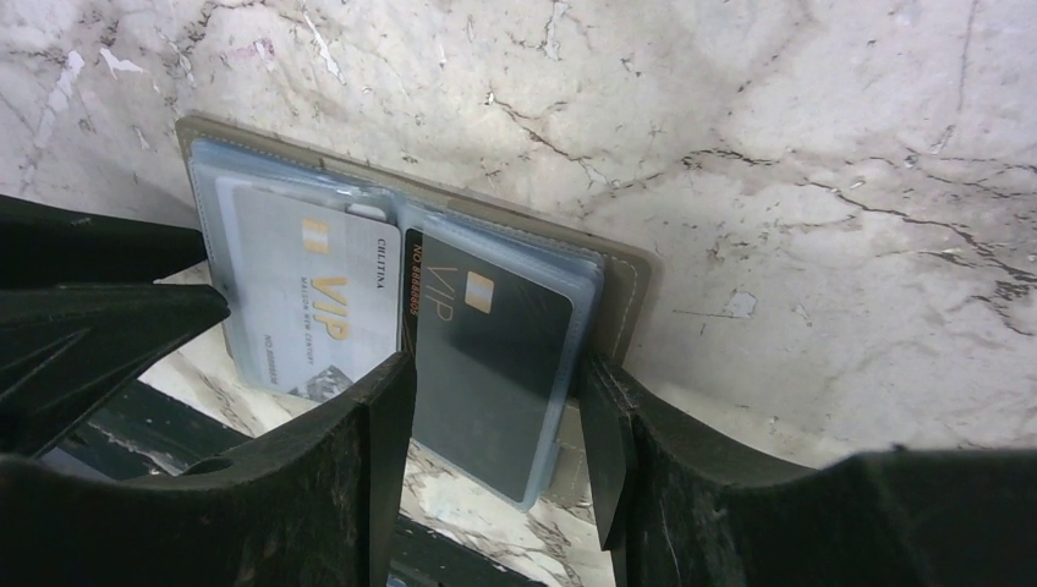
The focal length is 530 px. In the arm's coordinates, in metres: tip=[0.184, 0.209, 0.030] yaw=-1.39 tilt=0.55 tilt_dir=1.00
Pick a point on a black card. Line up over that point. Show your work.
Black card: pixel (494, 317)
Spot straight below the gripper: (504, 354)
Offset right in the picture ≈ -0.003 m
Offset up in the picture ≈ 0.012 m
Picture right, in the arm's axes = (cos(yaw), sin(yaw)) = (cos(-1.39), sin(-1.39)) = (0.180, -0.984)
Picture up, in the arm's axes = (-sin(yaw), cos(yaw)) = (0.984, 0.180)
Move = offset right × picture right + offset up × picture up = -0.003 × (0.180, -0.984) + 0.012 × (0.984, 0.180) = (0.011, 0.005) m
Target = tip + move = (0.184, 0.209) + (0.011, 0.005) = (0.195, 0.214) m
Length of the move = √(0.011² + 0.005²) = 0.012 m
Lined up before moving (within 0.02 m)? 0.012 < 0.02, so yes
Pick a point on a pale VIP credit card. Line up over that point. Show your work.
Pale VIP credit card: pixel (314, 256)
Spot straight below the gripper: (504, 354)
Offset right in the picture ≈ -0.064 m
Offset up in the picture ≈ 0.020 m
Picture right, in the arm's axes = (cos(yaw), sin(yaw)) = (cos(-1.39), sin(-1.39)) = (0.180, -0.984)
Picture up, in the arm's axes = (-sin(yaw), cos(yaw)) = (0.984, 0.180)
Move = offset right × picture right + offset up × picture up = -0.064 × (0.180, -0.984) + 0.020 × (0.984, 0.180) = (0.008, 0.067) m
Target = tip + move = (0.184, 0.209) + (0.008, 0.067) = (0.192, 0.276) m
Length of the move = √(0.008² + 0.067²) = 0.067 m
Lined up before moving (within 0.02 m)? 0.067 ≥ 0.02, so no
